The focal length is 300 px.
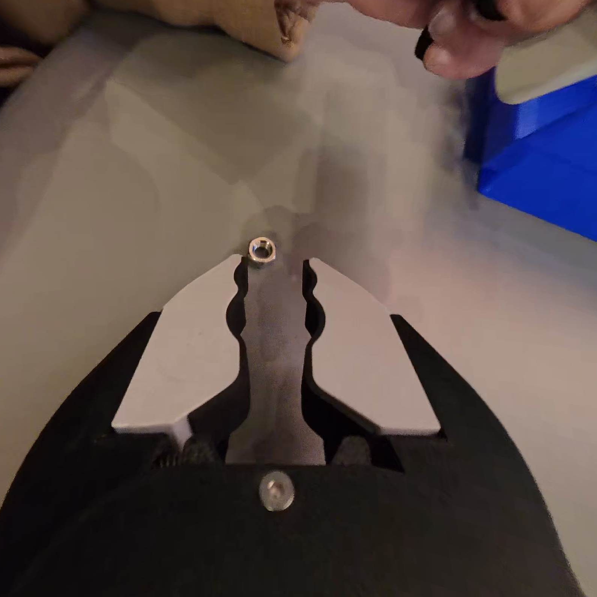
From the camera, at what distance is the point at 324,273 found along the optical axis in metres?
0.12

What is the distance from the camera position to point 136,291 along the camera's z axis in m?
0.16

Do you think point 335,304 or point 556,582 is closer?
point 556,582

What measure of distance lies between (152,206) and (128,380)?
0.14 m

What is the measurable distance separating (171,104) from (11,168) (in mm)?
105

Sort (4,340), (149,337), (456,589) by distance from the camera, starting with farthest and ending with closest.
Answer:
1. (4,340)
2. (149,337)
3. (456,589)

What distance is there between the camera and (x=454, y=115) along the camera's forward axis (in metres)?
0.25

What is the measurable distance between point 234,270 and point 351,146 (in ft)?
0.53

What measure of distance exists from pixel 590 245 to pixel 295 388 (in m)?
0.25

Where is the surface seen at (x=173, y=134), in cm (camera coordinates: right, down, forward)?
(-8.5, -11.0, 18.9)

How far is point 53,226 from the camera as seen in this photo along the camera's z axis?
0.16m

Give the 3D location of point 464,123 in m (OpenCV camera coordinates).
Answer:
(0.137, -0.147, 0.254)

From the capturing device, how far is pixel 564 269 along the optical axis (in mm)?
235

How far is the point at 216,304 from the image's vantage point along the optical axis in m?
0.10

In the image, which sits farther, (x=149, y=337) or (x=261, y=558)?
(x=149, y=337)

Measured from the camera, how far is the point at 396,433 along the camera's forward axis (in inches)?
2.63

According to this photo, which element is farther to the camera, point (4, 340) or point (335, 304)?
point (4, 340)

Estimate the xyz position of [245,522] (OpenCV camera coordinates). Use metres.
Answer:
(-0.009, 0.034, 0.048)

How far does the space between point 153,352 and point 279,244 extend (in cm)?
12.2

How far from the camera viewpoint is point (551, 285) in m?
0.23

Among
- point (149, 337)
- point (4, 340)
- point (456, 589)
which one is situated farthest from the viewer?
point (4, 340)

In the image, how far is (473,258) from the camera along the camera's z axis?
0.22 metres

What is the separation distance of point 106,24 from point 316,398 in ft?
0.97
